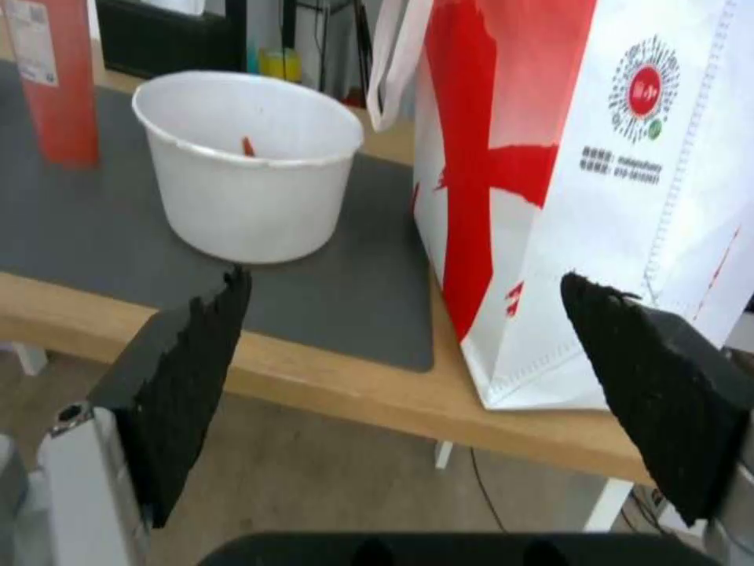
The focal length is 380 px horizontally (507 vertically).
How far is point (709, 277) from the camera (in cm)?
27.9
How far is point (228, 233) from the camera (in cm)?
35.3
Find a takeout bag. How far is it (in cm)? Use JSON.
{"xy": [581, 173], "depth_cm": 24.3}
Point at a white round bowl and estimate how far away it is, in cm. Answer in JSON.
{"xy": [247, 166], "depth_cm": 31.3}
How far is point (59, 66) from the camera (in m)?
0.399
